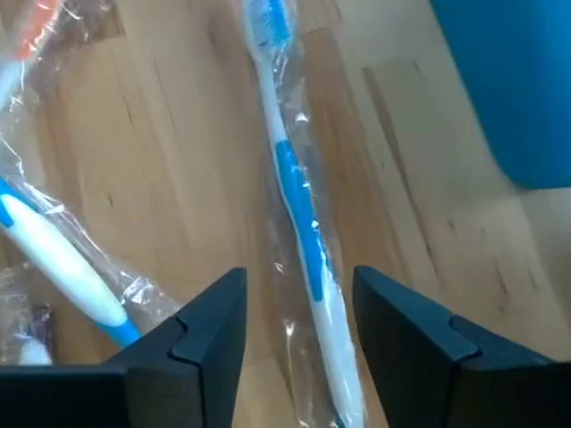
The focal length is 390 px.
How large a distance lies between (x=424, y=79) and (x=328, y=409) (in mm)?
136

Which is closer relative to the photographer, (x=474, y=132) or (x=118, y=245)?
(x=118, y=245)

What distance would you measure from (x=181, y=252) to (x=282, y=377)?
58 millimetres

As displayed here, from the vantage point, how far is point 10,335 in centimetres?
12.8

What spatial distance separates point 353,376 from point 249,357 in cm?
3.7

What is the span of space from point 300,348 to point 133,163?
0.092 metres

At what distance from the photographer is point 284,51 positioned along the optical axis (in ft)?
0.505

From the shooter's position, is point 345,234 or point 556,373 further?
point 345,234

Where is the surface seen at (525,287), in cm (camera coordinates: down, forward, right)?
(2.9, 15.7, 9.5)

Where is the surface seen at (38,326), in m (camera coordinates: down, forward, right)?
(0.039, 0.129, -0.085)

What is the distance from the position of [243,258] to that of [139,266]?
3.7cm

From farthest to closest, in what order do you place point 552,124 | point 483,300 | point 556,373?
point 483,300 > point 552,124 > point 556,373

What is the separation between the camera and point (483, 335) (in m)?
0.068

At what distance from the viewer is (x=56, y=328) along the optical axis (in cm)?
13.0

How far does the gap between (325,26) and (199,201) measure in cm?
8.9

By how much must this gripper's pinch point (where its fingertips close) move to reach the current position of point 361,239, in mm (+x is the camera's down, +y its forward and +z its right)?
(-9, 41, 23)

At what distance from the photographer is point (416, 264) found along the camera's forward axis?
15.2cm

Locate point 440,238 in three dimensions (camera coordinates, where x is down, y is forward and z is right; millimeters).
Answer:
(10, 155, 61)

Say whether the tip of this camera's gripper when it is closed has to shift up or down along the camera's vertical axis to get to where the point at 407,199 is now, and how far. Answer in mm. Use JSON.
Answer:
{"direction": "up", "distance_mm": 25}

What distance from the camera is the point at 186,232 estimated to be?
0.141 meters

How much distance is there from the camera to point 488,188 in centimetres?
16.0

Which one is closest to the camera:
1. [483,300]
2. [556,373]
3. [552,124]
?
[556,373]

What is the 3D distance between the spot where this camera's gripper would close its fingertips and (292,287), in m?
0.036

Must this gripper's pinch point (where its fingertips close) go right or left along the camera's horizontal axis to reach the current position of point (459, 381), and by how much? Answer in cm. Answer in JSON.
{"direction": "right", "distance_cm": 2.0}

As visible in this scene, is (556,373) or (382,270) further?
(382,270)

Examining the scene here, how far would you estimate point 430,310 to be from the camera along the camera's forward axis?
0.078 m

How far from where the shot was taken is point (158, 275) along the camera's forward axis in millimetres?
138
